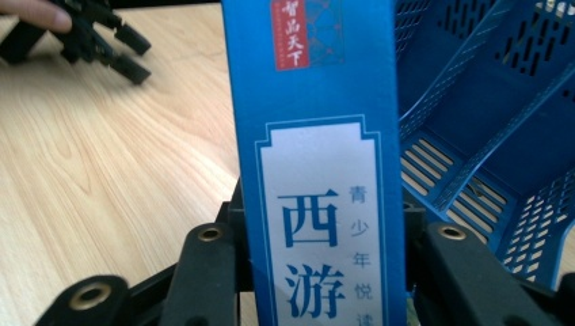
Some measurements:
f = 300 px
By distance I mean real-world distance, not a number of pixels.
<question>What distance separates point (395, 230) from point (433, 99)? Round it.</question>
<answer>36 cm</answer>
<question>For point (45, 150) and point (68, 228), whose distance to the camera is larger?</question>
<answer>point (45, 150)</answer>
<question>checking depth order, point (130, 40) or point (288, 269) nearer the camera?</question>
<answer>point (288, 269)</answer>
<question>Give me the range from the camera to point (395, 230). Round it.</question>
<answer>6 cm</answer>
